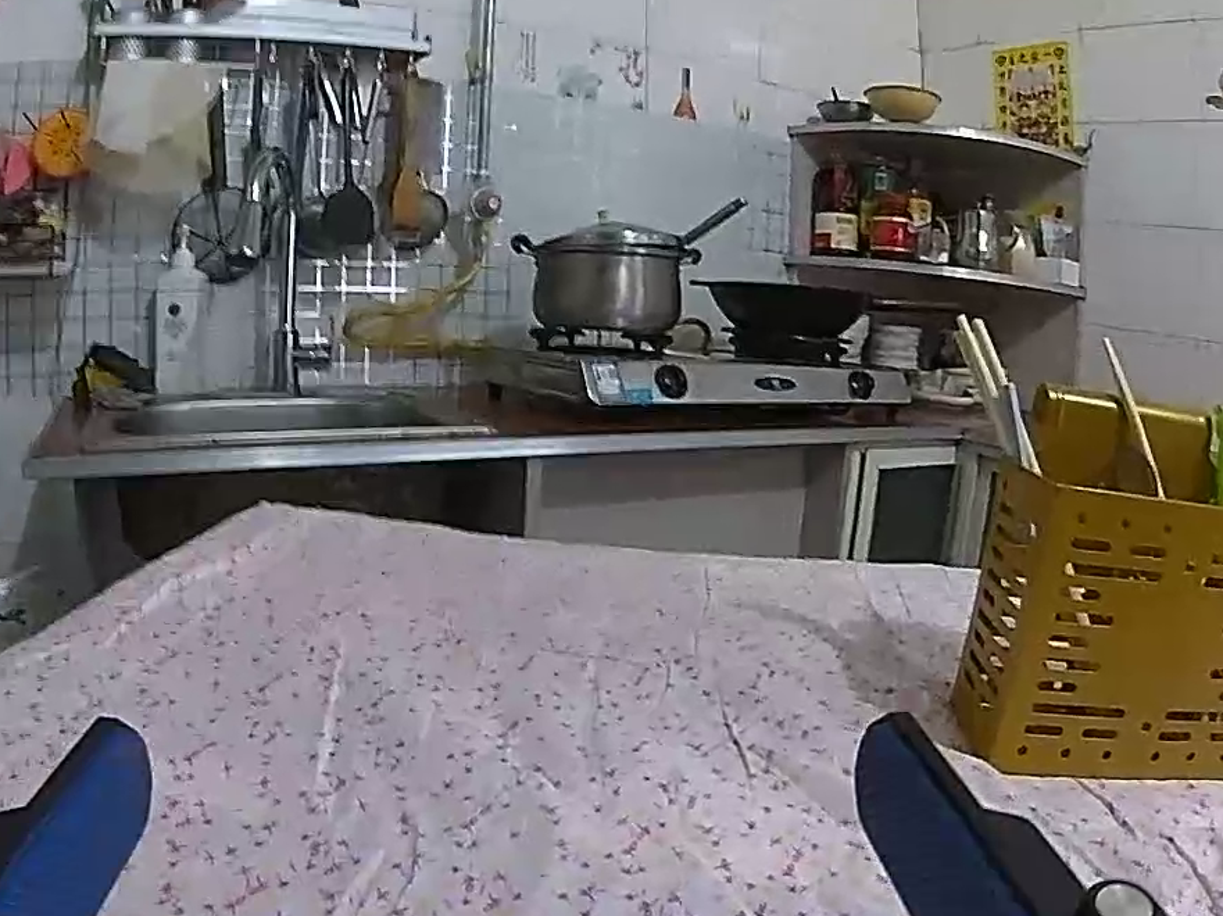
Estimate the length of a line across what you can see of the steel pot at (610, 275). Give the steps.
Real span ≈ 17.9 cm
Edge pixels: (628, 223), (641, 335)
Span in the image = √((641 - 628)² + (335 - 223)²) = 113 px
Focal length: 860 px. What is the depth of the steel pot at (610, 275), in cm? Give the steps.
Distance from the camera = focal length × real span / span in the image = 860 × 17.9 / 113 = 136.2 cm
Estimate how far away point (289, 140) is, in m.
1.364
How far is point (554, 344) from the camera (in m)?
1.374
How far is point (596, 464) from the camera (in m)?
1.186
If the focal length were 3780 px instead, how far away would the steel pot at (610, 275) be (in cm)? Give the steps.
Distance from the camera = focal length × real span / span in the image = 3780 × 17.9 / 113 = 598.8 cm
